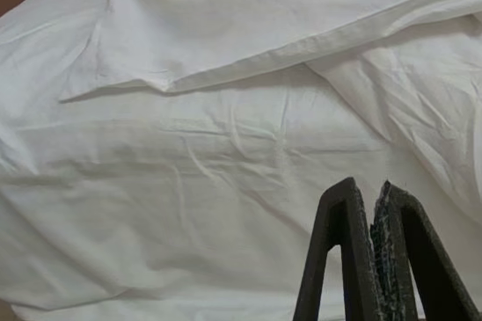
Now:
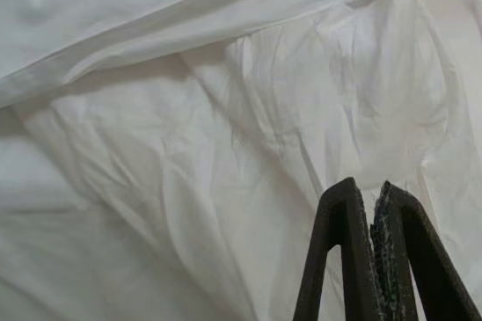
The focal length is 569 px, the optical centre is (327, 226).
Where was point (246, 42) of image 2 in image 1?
out of view
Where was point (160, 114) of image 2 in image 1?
[468, 63]
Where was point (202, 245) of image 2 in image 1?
out of view
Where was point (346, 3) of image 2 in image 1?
out of view
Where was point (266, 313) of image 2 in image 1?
out of view
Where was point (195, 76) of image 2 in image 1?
out of view
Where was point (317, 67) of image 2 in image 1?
out of view
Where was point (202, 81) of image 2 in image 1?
out of view
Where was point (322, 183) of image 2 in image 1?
out of view
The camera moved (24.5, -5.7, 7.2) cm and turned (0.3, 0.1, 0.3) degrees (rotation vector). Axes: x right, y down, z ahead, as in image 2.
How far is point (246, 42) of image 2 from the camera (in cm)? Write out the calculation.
Same point in image 1: out of view, so can't triangulate
Depth by eye ≈ 40.1 cm
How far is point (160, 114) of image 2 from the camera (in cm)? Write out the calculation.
Same point in image 1: (468, 63)
Lens distortion: small
Corrected for the turn = (468, 63) rotated by (-0.3, -0.1, -0.3) degrees = (466, 66)
Shift in x = 466 - 160 = 306 px
Pixels from centre = 466 - 327 = 139 px
Depth = (focal length · move right - pixels from centre · move ahead) / shift = (569 · 24.5 - 139 · 7.2) / 306 = (13940.5 - 1000.8) / 306 = 12939.7 / 306 = 42.3 cm
